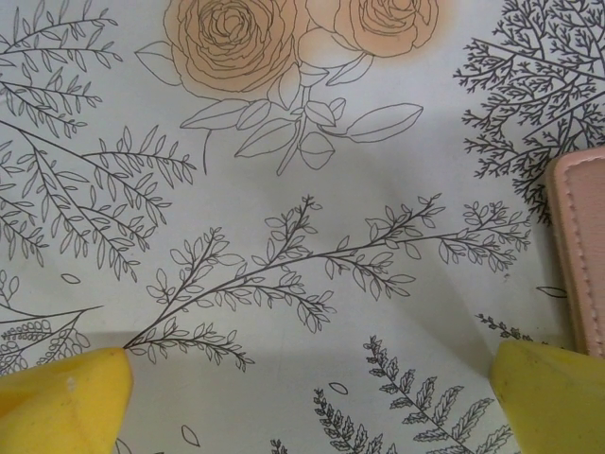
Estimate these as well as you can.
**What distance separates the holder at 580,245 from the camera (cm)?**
8.5 centimetres

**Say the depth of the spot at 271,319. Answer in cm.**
9.8 centimetres

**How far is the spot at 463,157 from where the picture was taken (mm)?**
94 millimetres

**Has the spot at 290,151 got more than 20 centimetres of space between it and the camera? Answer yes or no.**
no

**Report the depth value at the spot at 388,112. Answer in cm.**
9.6 centimetres

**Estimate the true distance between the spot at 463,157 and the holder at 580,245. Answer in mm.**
34 millimetres

